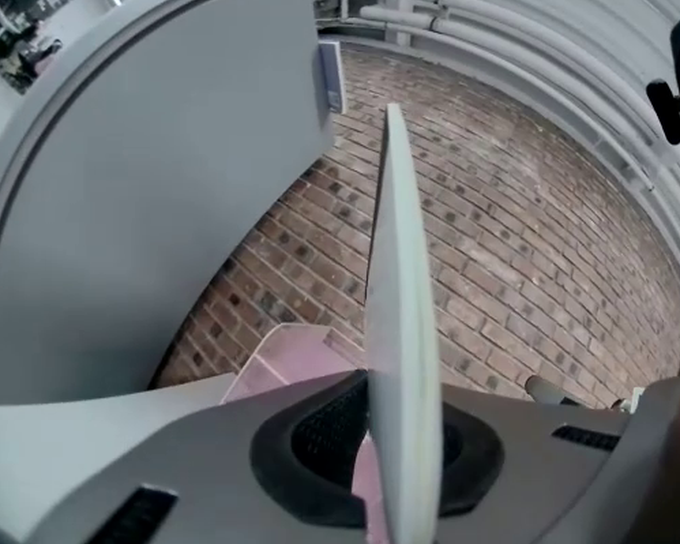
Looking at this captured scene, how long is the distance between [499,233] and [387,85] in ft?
2.90

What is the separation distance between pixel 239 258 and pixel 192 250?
18.8cm

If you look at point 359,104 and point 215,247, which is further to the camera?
point 359,104

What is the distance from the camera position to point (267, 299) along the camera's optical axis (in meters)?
0.57

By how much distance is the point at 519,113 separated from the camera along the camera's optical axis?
65.8 cm

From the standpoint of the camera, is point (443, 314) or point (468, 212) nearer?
point (443, 314)

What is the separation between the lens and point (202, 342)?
56.6 cm

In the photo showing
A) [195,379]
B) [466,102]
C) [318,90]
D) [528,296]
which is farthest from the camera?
[466,102]

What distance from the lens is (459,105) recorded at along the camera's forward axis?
2.283 feet

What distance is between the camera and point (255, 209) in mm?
530

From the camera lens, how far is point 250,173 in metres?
0.44

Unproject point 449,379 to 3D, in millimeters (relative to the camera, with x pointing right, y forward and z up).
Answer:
(275, 450, -282)

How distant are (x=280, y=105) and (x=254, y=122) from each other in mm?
72

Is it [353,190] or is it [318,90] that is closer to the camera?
[318,90]

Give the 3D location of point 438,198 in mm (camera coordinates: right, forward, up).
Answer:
(307, 583, 236)

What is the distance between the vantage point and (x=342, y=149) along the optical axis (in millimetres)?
683

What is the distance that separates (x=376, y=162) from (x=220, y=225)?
1.718 feet

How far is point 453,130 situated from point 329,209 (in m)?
0.62

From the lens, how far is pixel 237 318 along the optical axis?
0.57 metres

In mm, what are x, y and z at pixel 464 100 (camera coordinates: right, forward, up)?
(574, 706, 840)

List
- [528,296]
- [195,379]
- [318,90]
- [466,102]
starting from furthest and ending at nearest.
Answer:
[466,102] > [195,379] > [528,296] > [318,90]

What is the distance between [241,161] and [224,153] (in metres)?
0.05

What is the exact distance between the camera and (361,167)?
0.65 meters
